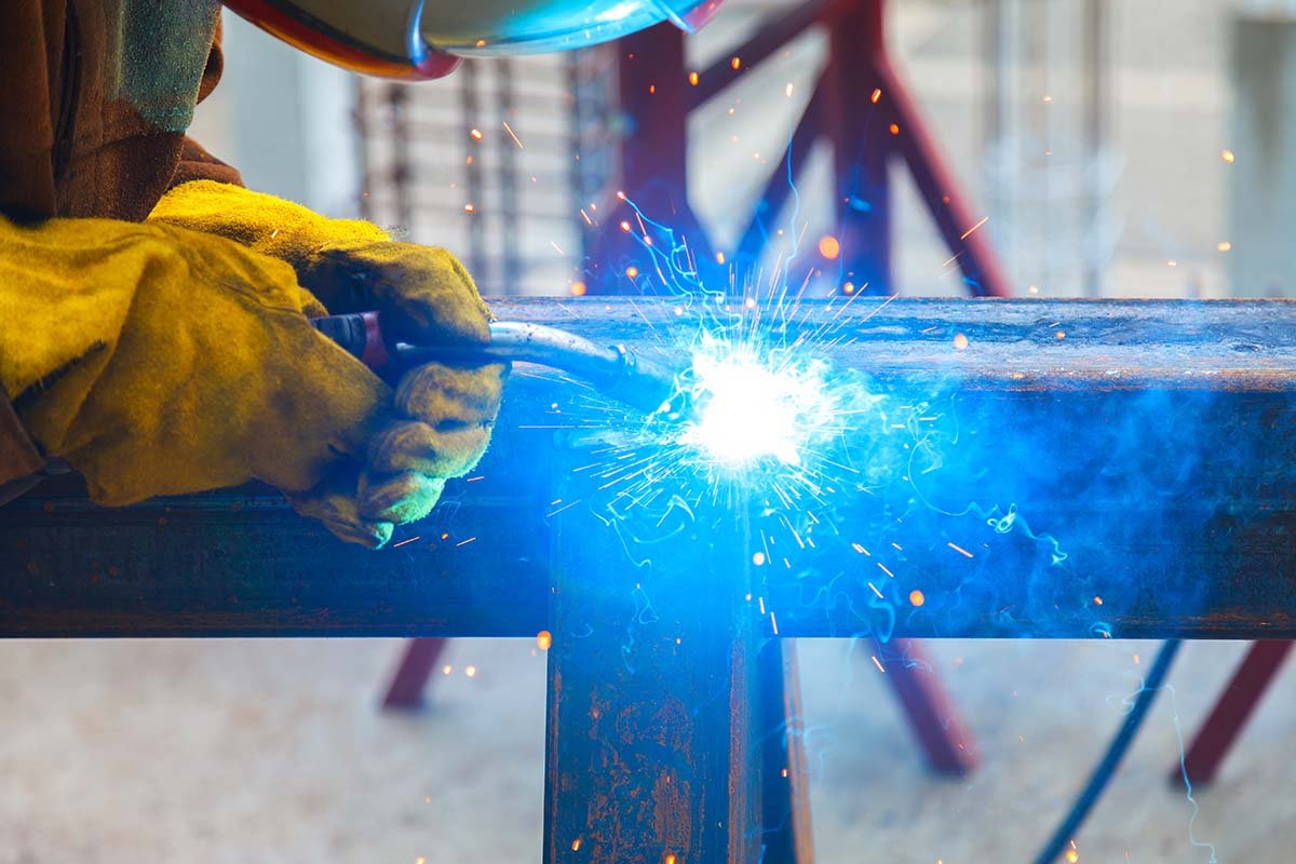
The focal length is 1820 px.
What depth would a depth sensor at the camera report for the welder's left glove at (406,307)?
The welder's left glove at (406,307) sits about 862 millimeters away.

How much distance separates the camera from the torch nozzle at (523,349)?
Approximately 869 millimeters.

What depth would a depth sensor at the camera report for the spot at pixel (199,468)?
Looks like 845 millimeters.

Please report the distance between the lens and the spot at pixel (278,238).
The depth is 977 millimeters.

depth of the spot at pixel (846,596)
It's about 940 millimeters away.

